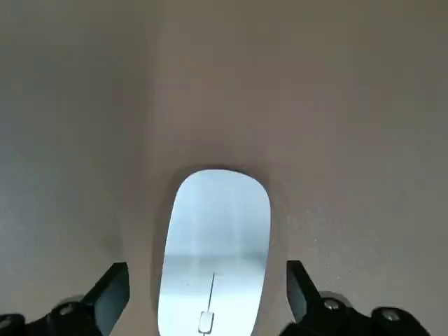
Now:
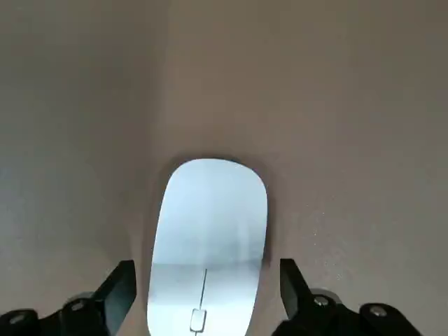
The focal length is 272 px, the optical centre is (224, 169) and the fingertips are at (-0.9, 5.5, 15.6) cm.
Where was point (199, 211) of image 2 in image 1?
[207, 219]
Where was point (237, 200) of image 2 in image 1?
[242, 208]
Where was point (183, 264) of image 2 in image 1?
[192, 267]
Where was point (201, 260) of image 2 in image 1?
[209, 265]
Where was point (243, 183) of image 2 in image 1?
[247, 193]
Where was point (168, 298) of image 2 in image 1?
[177, 296]
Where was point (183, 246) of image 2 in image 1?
[192, 251]
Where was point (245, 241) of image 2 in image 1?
[250, 246]
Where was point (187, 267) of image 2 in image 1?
[195, 271]
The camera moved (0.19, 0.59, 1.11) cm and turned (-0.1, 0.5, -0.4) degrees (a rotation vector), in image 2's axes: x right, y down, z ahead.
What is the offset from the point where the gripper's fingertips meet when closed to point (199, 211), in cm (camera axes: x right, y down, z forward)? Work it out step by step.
Match in image 1: (207, 219)
Lens distortion: small
With the camera's turn undone = (207, 219) rotated by (0.1, -0.5, 0.4) degrees = (204, 218)
Disparity in y = 218 − 211 = 7 px, too small to triangulate
Depth by eye ≈ 14.7 cm
Right of the camera = (x − centre x) × depth ÷ focal length = (199 − 224) × 14.7 ÷ 272 = -1.4 cm
Down from the camera = (y − centre y) × depth ÷ focal length = (211 − 169) × 14.7 ÷ 272 = 2.3 cm
Offset = (right, down, depth) − fingertips = (-1.4, 2.3, 14.7) − (-0.9, 5.5, 15.6) = (-0.5, -3.2, -0.9) cm
Between the fingers? no
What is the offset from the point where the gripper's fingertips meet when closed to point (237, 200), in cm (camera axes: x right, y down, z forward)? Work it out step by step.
Match in image 1: (242, 208)
Lens distortion: small
With the camera's turn undone = (242, 208) rotated by (0.1, -0.5, 0.4) degrees = (239, 208)
Disparity in y = 208 − 200 = 8 px, too small to triangulate
Depth by eye ≈ 15.0 cm
Right of the camera = (x − centre x) × depth ÷ focal length = (237 − 224) × 15.0 ÷ 272 = 0.7 cm
Down from the camera = (y − centre y) × depth ÷ focal length = (200 − 169) × 15.0 ÷ 272 = 1.7 cm
Offset = (right, down, depth) − fingertips = (0.7, 1.7, 15.0) − (-0.9, 5.5, 15.6) = (1.6, -3.8, -0.6) cm
Between the fingers? no
